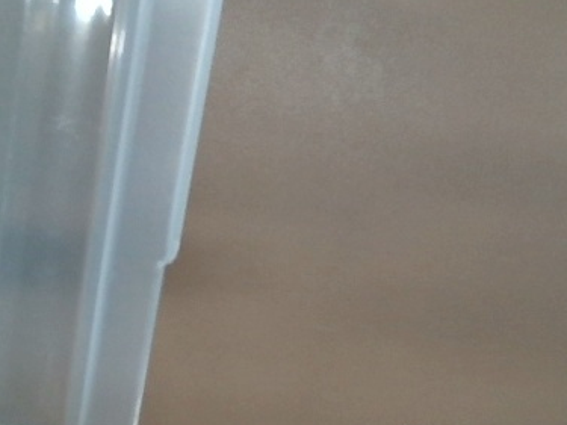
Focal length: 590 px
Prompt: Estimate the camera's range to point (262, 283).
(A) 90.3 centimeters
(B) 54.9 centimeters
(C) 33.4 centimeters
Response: C

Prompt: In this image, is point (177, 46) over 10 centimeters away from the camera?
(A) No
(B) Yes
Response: B

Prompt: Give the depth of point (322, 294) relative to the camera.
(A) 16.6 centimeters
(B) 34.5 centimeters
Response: B

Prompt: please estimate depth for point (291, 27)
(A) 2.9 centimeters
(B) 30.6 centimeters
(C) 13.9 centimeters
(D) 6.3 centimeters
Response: B

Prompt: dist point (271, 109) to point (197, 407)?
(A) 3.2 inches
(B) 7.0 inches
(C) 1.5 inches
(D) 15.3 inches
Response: B

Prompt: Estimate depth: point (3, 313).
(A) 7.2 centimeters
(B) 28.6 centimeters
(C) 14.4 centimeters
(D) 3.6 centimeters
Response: B

